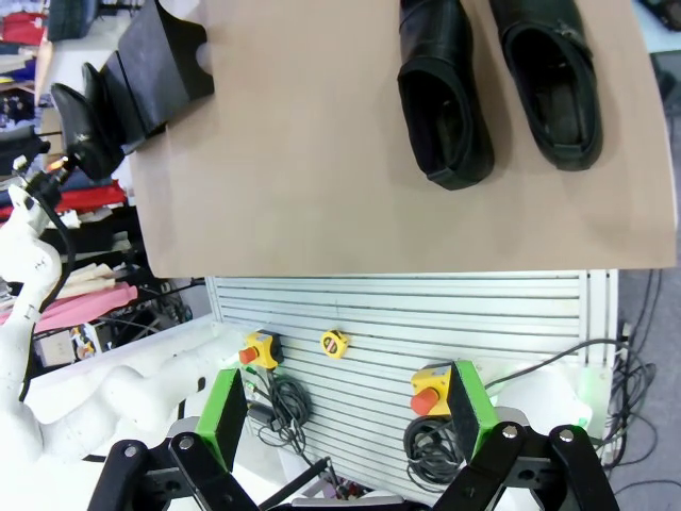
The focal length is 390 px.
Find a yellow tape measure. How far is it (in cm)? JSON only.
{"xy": [334, 343], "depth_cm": 80.7}
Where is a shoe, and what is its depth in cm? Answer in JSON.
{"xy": [441, 105], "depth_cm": 39.0}
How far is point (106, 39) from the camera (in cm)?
247.1
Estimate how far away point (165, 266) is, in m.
0.991
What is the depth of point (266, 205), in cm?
65.5
